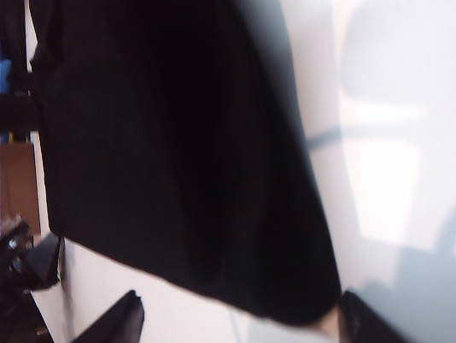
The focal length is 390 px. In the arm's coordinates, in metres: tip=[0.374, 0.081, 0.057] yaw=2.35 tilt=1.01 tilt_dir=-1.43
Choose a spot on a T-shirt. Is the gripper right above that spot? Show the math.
T-shirt: at (289, 287)
Going straight down, the gripper lands at: (328, 281)
Error right in the picture ~ -0.013 m
Error up in the picture ~ -0.006 m
Picture right, in the arm's axes = (cos(yaw), sin(yaw)) = (cos(2.35), sin(2.35)) = (-0.703, 0.711)
Picture up, in the arm's axes = (-sin(yaw), cos(yaw)) = (-0.711, -0.703)
Move = error right * picture right + error up * picture up = -0.013 * (-0.703, 0.711) + (-0.006) * (-0.711, -0.703) = (0.013, -0.005) m
New position = tip + move = (0.374, 0.081) + (0.013, -0.005) = (0.387, 0.076) m
Distance to move = sqrt(0.013**2 + (-0.005)**2) = 0.014 m
Lined up (within 0.02 m)? 0.014 < 0.02, so yes
